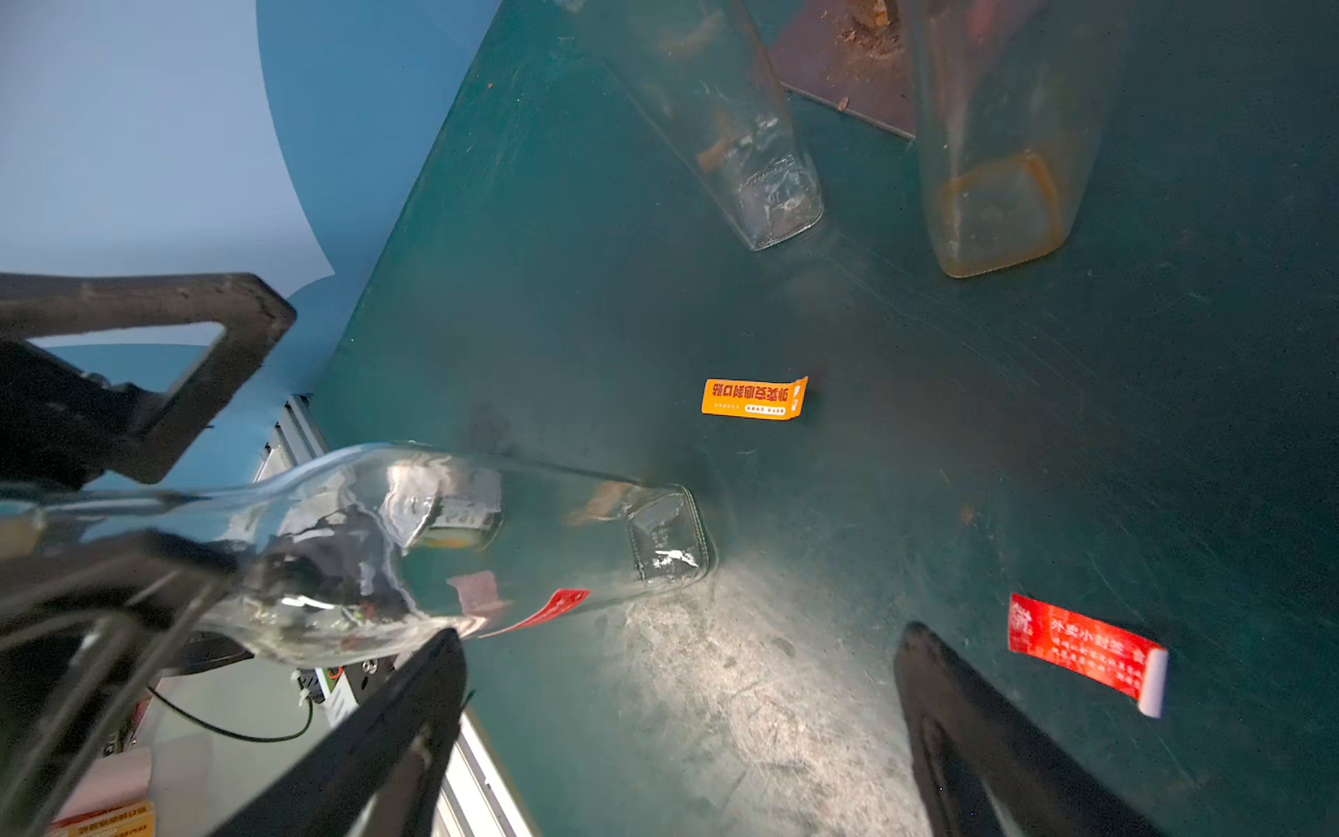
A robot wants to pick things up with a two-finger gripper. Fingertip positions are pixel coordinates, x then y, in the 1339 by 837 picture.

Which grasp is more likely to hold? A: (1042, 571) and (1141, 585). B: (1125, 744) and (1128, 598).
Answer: B

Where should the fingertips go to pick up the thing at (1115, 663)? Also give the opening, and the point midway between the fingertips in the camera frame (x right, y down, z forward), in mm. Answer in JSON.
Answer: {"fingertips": [[1089, 661], [1201, 681]], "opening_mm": 30, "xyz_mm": [178, 97, 176]}

